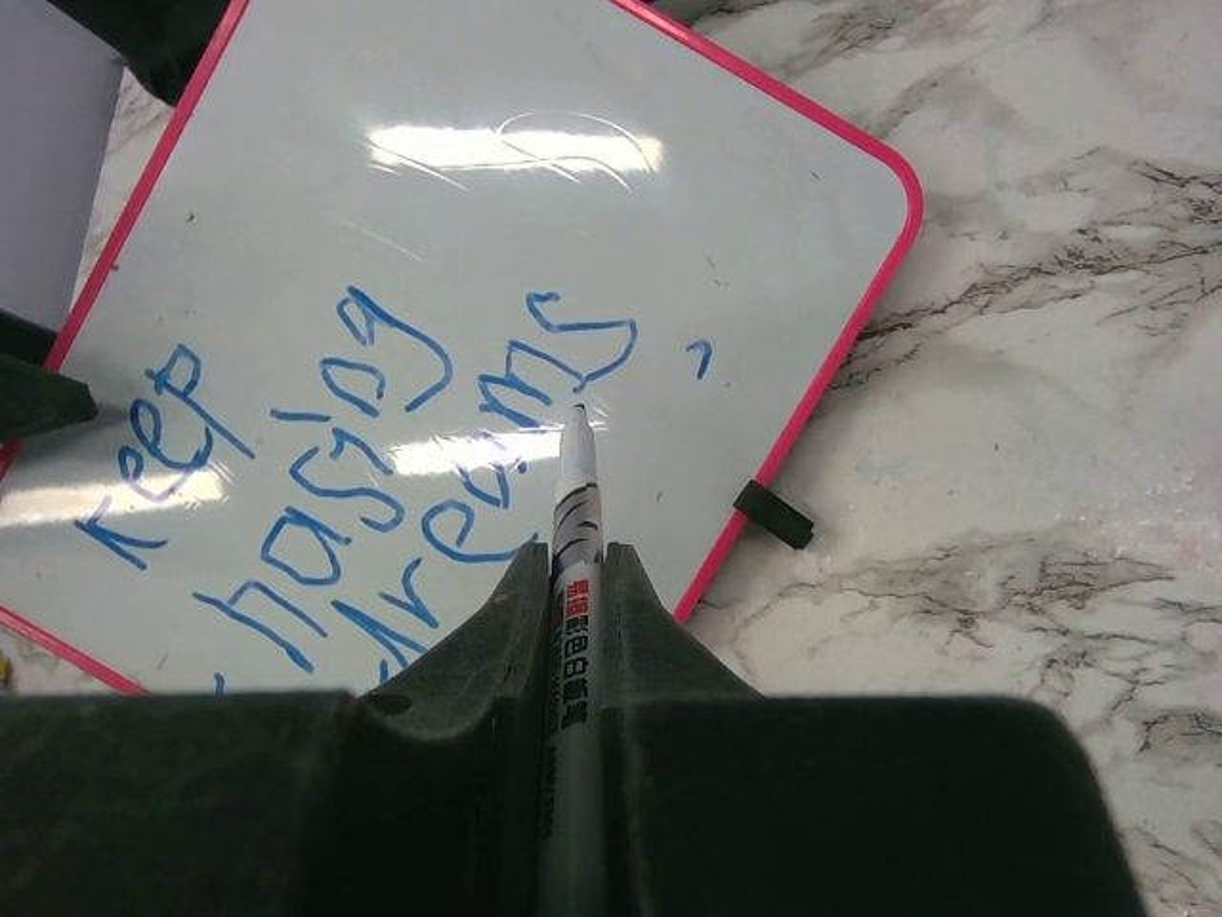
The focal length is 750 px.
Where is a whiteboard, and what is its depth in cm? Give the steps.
Location: (426, 224)
Endpoints: (127, 213), (735, 534)
Size in pixels = √((735 − 127)² + (534 − 213)²) = 688 px
Real size ≈ 27.9 cm
Distance = focal length × real size ÷ size in pixels = 750 × 27.9 ÷ 688 = 30.4 cm
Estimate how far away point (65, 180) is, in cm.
73.7
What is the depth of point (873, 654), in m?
0.291
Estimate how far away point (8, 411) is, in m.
0.266
